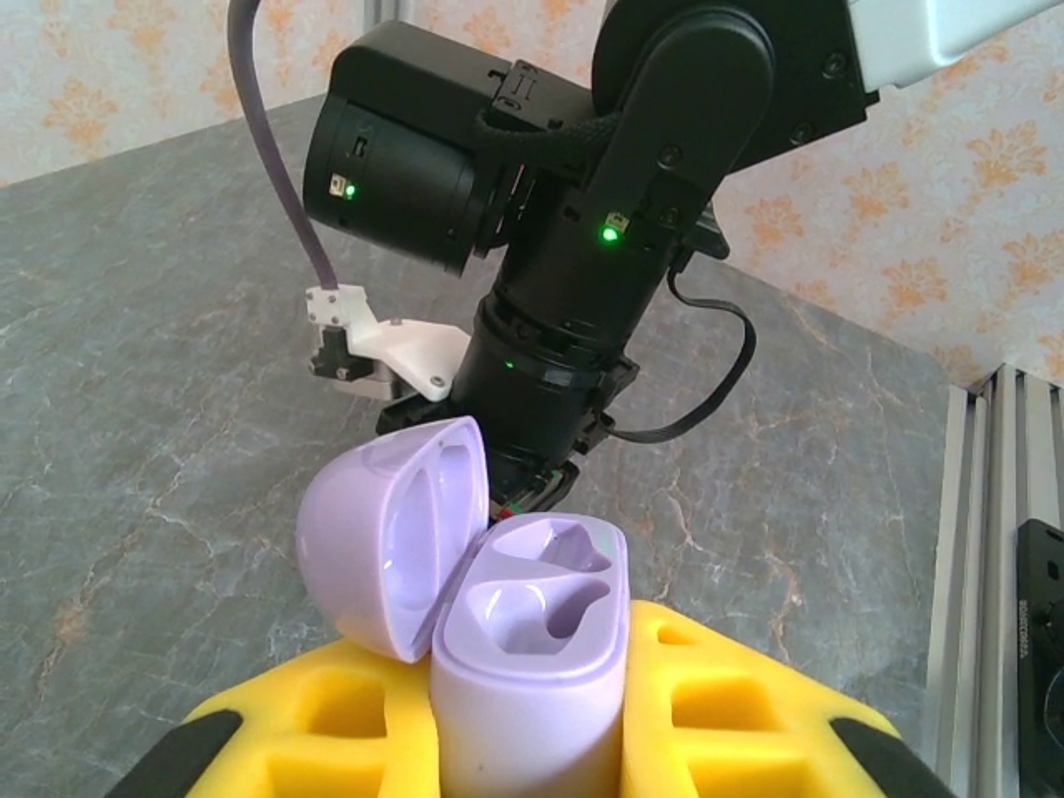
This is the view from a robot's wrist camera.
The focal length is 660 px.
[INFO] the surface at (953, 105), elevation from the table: 17.9 cm.
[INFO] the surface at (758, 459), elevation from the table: 0.0 cm.
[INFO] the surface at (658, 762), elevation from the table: 24.0 cm.
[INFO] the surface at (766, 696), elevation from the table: 23.7 cm.
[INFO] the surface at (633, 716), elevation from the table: 23.6 cm.
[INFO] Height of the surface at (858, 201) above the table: 8.3 cm.
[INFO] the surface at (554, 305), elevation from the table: 17.0 cm.
